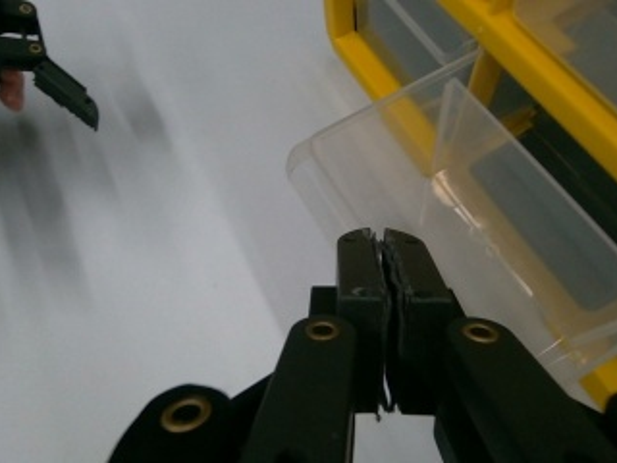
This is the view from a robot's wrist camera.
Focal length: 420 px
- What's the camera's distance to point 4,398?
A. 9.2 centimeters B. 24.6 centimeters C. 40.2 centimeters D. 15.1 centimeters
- B.
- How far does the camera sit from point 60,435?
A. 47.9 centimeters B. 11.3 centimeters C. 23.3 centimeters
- C.
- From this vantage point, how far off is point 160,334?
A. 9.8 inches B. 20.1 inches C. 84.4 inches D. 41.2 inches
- A.
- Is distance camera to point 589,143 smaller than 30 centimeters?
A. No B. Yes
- B.
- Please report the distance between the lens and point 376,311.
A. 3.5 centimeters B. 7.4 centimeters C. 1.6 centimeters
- B.
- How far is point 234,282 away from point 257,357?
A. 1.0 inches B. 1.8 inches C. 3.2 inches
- B.
